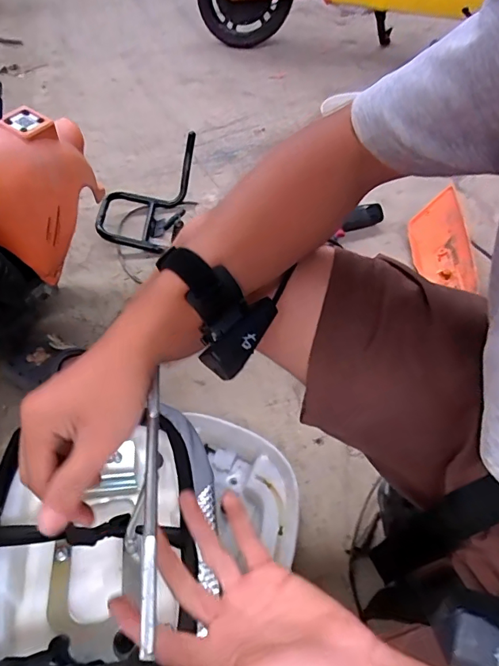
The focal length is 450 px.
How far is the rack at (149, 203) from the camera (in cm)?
104.1
